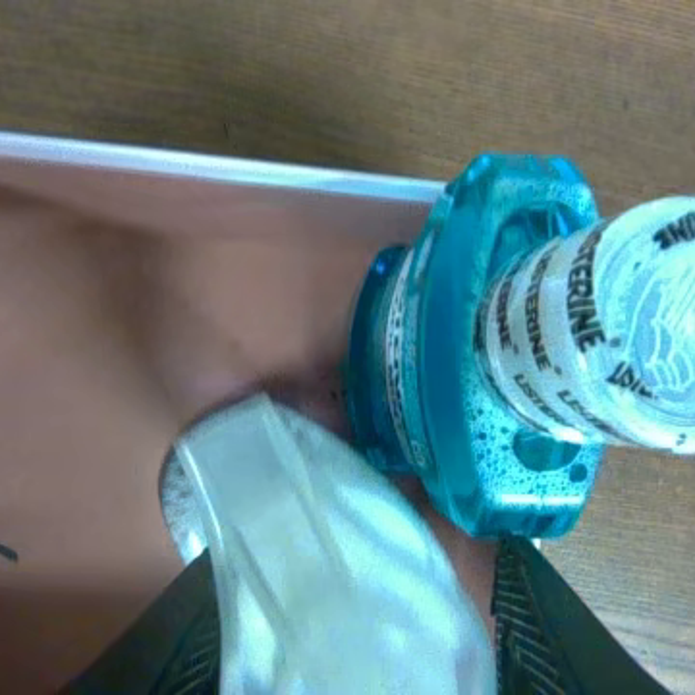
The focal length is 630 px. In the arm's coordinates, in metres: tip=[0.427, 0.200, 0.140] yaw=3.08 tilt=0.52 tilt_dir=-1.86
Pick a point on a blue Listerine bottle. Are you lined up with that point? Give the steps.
Blue Listerine bottle: pixel (578, 331)
Going straight down, the gripper lands at: (292, 466)
Error right in the picture: about 0.024 m
Error up in the picture: about 0.035 m
Picture right, in the arm's axes = (cos(yaw), sin(yaw)) = (cos(3.08), sin(3.08)) = (-0.998, 0.062)
Picture up, in the arm's axes = (-sin(yaw), cos(yaw)) = (-0.062, -0.998)
Move = error right * picture right + error up * picture up = 0.024 * (-0.998, 0.062) + 0.035 * (-0.062, -0.998) = (-0.026, -0.033) m
Goal = tip + move = (0.427, 0.200) + (-0.026, -0.033) = (0.401, 0.167) m
Distance to move = sqrt((-0.026)^2 + (-0.033)^2) = 0.042 m
Lined up (within 0.02 m)? 0.042 >= 0.02, so no
